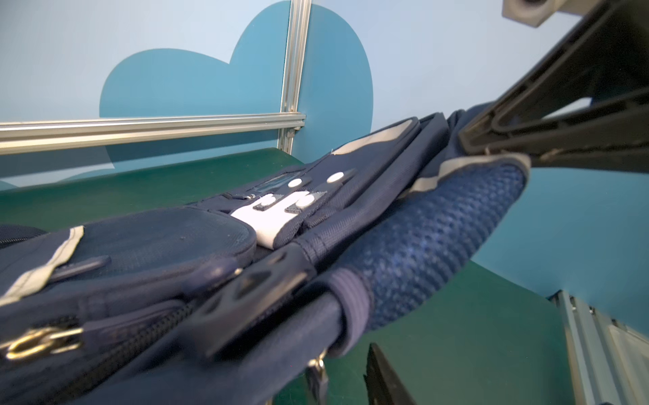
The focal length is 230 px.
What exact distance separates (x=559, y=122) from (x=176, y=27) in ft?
1.61

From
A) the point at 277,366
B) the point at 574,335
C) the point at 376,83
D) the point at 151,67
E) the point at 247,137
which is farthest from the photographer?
the point at 247,137

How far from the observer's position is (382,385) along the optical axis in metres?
0.07

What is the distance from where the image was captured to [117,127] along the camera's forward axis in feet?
1.09

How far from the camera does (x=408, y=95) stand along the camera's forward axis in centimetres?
44.5

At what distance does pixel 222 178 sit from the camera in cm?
42.5

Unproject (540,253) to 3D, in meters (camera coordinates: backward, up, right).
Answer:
(-0.388, -0.069, 0.375)

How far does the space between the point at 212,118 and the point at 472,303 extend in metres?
0.53

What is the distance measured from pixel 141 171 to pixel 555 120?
0.50m

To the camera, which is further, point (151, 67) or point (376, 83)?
point (376, 83)

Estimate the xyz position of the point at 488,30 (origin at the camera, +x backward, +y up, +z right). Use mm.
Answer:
(-344, 257, 253)

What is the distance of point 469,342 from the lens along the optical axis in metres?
0.28

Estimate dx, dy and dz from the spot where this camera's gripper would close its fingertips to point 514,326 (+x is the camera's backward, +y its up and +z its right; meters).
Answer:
(-0.217, -0.099, 0.267)

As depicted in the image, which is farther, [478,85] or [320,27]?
[320,27]

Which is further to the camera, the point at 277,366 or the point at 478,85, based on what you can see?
the point at 478,85

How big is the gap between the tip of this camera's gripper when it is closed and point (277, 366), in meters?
0.04

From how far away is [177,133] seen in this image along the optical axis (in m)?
0.39

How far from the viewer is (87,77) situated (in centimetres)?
33.1

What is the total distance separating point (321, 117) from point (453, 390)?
54.3 cm

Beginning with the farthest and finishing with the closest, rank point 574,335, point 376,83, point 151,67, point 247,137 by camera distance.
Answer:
point 247,137, point 376,83, point 151,67, point 574,335

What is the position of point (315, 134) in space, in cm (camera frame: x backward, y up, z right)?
(-60.6, 19.0, -1.6)

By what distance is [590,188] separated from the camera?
0.33 m

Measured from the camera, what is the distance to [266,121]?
1.706 ft

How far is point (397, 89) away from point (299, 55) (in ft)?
0.80

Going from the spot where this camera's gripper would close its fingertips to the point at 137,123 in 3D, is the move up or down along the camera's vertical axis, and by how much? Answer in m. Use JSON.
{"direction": "up", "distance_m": 0.175}

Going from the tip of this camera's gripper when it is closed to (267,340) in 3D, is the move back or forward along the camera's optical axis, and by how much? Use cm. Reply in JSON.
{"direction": "back", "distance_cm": 2.9}

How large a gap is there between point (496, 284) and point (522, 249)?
0.09m
